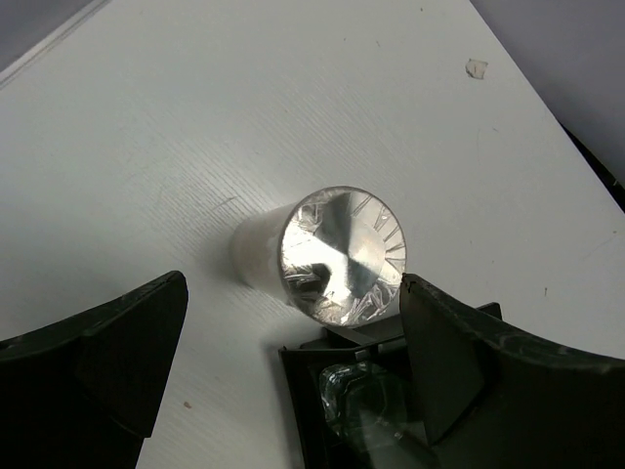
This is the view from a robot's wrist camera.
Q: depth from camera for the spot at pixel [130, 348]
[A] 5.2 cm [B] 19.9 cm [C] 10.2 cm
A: C
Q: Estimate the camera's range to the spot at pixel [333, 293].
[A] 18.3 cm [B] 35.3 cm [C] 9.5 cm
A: A
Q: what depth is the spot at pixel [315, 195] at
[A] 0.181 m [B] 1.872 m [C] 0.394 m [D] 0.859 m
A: A
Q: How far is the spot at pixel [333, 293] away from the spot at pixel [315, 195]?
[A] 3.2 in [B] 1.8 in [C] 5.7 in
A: B
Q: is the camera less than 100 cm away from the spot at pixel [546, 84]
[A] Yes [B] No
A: A
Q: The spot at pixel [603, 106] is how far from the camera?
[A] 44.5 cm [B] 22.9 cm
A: A
